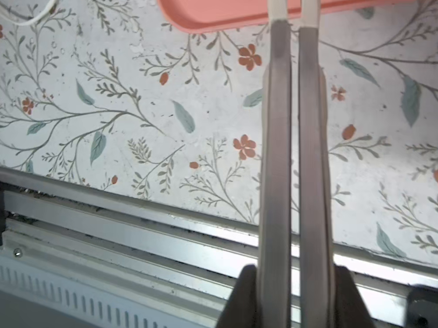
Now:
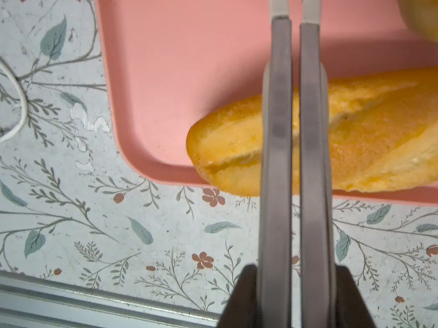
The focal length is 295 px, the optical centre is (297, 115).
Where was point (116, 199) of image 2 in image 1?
[162, 80]
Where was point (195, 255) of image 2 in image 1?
[236, 141]
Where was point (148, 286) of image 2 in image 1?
[193, 190]
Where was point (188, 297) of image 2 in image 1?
[233, 202]
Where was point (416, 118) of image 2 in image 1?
out of view
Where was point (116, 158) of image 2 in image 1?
[161, 32]
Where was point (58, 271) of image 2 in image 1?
[115, 179]
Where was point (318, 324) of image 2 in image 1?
on the gripper
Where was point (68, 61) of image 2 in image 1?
out of view
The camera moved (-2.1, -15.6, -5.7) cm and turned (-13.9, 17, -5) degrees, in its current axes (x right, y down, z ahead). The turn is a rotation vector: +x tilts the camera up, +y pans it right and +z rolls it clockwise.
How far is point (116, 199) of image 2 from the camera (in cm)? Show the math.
Same point in image 1: (162, 80)
Lens distortion: small, but non-square pixels can throw off triangulation
Depth ≈ 24.1 cm
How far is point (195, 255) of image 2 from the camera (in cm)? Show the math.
Same point in image 1: (236, 141)
Lens distortion: small, but non-square pixels can throw off triangulation
Depth ≈ 25.7 cm
